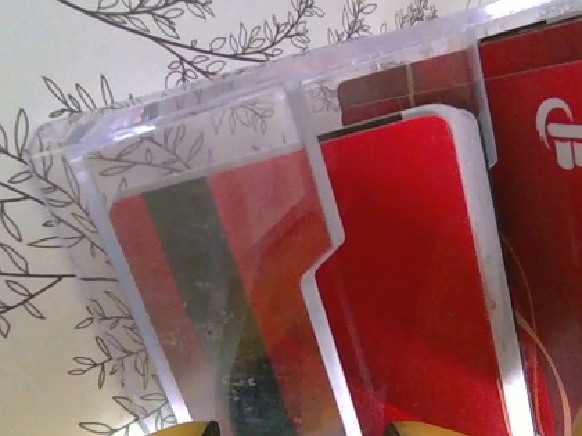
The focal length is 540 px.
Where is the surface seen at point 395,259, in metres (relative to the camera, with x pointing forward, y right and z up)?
(0.088, 0.017, -0.007)

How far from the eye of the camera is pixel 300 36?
0.130 m

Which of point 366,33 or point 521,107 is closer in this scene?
point 521,107

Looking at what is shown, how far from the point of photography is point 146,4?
103 millimetres

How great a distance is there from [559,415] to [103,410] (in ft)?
0.272

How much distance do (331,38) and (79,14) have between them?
6.4 centimetres

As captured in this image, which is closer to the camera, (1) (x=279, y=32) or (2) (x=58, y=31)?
(2) (x=58, y=31)

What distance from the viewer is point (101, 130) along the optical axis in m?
0.096

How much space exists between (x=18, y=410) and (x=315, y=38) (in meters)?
0.102

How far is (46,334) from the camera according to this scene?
89mm

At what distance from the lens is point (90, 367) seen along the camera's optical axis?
0.094 meters

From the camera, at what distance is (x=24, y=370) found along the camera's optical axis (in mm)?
87

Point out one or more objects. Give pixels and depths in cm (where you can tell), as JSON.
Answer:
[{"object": "clear plastic box", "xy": [194, 151]}, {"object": "white logo", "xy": [574, 139], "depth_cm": 7.8}]

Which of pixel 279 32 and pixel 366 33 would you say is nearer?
pixel 279 32

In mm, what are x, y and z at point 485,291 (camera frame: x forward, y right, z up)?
(83, 30, -11)

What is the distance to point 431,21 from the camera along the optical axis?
0.165m

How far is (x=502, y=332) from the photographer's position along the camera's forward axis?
0.084 m

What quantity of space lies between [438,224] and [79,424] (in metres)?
0.070
